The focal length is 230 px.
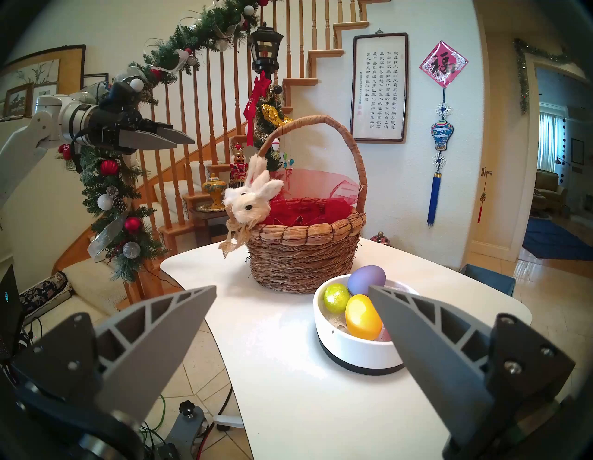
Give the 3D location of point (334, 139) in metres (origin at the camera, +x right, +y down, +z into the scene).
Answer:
(0.300, -0.627, 1.576)

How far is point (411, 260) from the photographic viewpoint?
485 millimetres

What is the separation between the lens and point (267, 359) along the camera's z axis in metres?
0.25

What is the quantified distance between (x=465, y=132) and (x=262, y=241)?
1432mm

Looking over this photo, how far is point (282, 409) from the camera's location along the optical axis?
0.19 metres

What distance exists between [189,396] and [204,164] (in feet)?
4.55

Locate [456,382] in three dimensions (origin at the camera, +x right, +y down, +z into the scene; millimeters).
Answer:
(45, 43, 51)

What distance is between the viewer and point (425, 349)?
0.07 m

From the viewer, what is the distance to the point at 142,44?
68.41 inches

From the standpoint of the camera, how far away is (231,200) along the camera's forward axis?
356 mm

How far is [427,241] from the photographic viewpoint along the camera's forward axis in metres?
1.45

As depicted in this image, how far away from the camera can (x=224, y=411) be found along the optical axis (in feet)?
2.80

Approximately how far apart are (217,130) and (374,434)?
173.2cm

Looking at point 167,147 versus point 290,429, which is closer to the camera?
point 290,429

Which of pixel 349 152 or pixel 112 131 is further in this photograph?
pixel 349 152

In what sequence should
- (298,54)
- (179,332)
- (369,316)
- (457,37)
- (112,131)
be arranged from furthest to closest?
(298,54) > (457,37) > (112,131) > (369,316) > (179,332)

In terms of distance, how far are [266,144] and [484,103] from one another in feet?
4.58

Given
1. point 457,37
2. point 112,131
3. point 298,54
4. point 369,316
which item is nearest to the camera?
point 369,316

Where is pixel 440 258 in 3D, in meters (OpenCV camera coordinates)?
(0.987, 0.206, 1.415)

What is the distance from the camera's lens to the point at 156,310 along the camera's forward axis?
0.08m

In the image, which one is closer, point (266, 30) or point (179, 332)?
point (179, 332)

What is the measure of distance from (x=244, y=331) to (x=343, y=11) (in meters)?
1.97

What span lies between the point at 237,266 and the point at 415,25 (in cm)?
171.2
